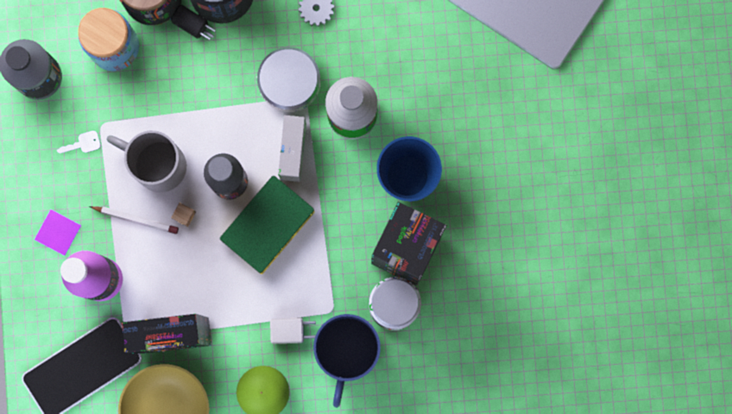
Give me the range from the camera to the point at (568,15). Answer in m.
About 2.43 m from the camera.
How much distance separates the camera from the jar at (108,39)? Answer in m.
Somewhere near 2.33 m.
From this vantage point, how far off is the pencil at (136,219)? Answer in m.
I'd say 2.41 m.
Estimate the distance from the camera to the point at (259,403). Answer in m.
Depth: 2.34 m.
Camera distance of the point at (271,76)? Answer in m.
It's about 2.40 m away.
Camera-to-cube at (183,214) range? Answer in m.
Around 2.39 m.
